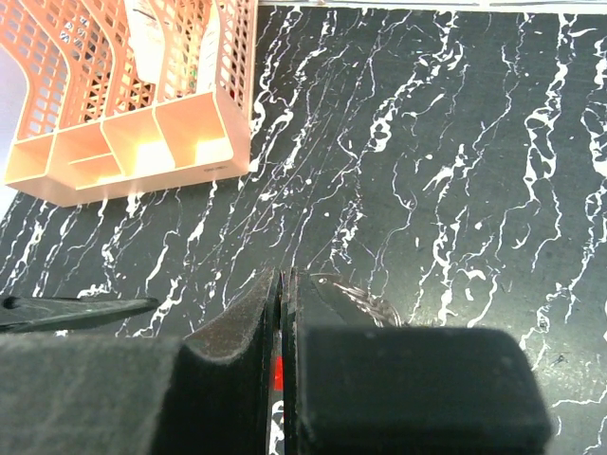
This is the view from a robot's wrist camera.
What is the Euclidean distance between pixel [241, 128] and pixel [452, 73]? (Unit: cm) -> 25.6 cm.
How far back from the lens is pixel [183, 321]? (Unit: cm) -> 43.8 cm.
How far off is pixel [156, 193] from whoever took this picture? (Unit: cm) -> 51.5 cm.
